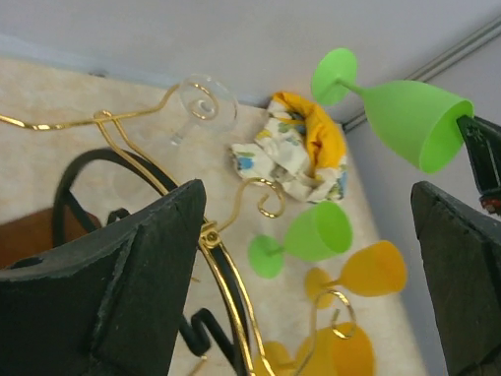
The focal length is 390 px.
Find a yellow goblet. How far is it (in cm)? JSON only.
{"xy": [374, 272], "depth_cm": 60.6}
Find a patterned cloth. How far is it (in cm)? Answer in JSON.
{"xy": [297, 152], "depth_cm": 75.0}
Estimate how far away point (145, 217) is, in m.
0.105
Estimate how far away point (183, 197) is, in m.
0.126
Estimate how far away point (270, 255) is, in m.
0.672
